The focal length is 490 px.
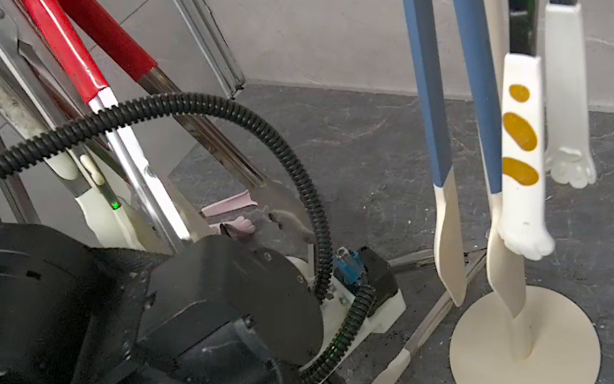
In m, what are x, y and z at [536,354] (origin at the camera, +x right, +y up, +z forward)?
(0.216, -0.141, 0.410)

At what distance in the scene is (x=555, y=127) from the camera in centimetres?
21.8

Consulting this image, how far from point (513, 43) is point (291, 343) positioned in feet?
0.472

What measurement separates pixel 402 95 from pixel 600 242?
0.391m

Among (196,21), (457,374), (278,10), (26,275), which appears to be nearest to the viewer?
(26,275)

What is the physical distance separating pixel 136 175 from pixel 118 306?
104mm

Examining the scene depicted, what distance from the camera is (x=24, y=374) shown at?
0.651ft

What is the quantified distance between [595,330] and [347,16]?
561 millimetres

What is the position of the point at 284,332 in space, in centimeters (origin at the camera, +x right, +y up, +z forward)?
(-0.9, -5.7, 21.0)

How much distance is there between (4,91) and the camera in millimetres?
344

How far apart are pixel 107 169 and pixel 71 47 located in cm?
6.5

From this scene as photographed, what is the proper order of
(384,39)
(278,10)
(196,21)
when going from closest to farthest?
(384,39) → (278,10) → (196,21)

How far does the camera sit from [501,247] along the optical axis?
24.6cm

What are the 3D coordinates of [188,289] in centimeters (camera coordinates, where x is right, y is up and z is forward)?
(-4.5, -3.7, 19.9)

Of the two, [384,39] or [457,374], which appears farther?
[384,39]

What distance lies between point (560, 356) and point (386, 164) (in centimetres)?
35.2

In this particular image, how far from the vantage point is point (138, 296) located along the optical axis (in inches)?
8.82

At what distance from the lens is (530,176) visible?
0.197m

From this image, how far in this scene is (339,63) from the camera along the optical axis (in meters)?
0.857

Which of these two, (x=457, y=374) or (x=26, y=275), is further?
(x=457, y=374)

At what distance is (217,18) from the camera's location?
3.209 ft

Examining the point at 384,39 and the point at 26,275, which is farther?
the point at 384,39

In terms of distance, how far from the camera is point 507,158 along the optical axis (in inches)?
7.97
